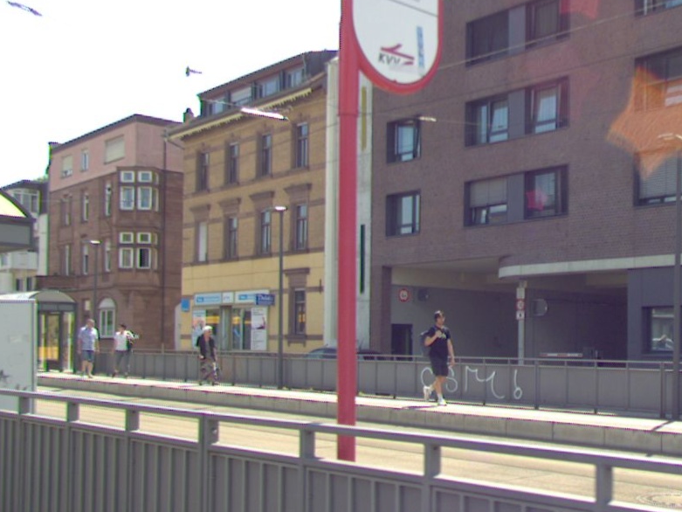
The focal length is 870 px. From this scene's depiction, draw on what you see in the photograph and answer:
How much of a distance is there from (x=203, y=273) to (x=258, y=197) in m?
6.34

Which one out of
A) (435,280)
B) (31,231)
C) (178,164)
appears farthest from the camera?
(178,164)

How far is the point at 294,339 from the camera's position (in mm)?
40517

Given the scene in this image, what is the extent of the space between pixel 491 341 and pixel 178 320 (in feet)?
77.1

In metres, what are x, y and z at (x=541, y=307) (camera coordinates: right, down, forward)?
(7.54, 1.87, 32.13)

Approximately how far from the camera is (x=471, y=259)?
32052 millimetres

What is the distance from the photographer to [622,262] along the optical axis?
85.3 feet

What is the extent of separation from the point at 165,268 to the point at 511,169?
30585mm

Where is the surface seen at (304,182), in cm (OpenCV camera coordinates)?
(-151, -321, 4080)

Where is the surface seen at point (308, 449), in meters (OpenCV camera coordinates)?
(-0.42, 2.58, 12.07)

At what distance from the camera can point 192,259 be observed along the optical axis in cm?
4877

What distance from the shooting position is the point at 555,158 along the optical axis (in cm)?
2856

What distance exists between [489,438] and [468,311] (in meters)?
25.5

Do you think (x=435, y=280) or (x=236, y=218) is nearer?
(x=435, y=280)

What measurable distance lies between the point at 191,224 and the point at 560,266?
26.0 meters

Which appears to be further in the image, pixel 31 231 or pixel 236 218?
pixel 236 218

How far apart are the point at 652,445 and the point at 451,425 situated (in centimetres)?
415

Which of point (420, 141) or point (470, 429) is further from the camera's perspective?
point (420, 141)

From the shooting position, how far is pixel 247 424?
1643cm

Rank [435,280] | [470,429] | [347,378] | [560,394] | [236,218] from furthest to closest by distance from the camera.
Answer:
[236,218]
[435,280]
[347,378]
[560,394]
[470,429]

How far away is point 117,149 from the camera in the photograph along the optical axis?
2259 inches

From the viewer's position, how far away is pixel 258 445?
1283cm

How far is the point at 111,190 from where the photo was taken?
188 ft
